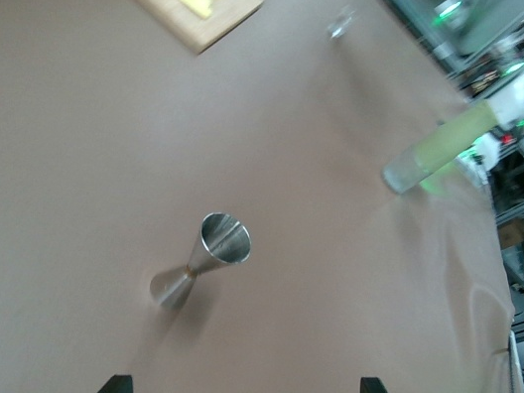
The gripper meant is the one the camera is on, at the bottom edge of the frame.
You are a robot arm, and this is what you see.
Q1. Is the steel hourglass-shaped jigger @ (223, 241) inside 12 inches of the manipulator's finger tips?
A1. yes

